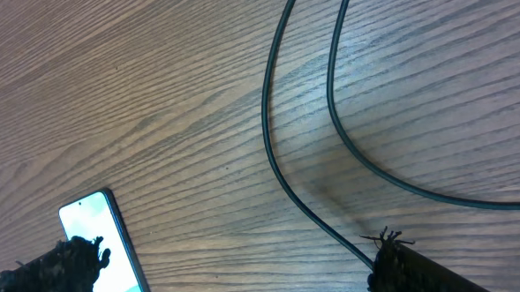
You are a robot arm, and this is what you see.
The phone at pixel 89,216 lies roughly 25.2 centimetres from the fingertips.
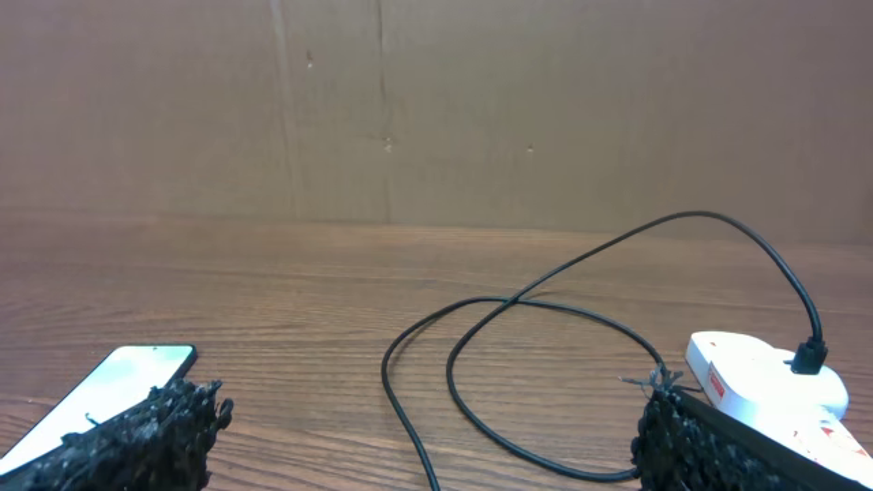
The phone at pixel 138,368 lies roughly 37.4 centimetres from the fingertips.
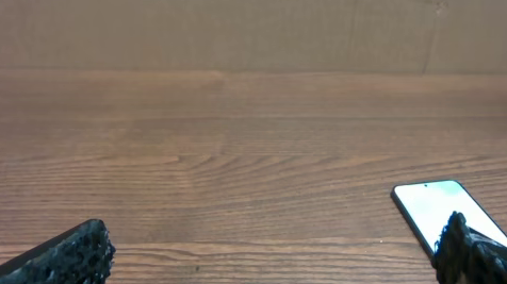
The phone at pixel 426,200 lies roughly 28.8 centimetres from the fingertips.
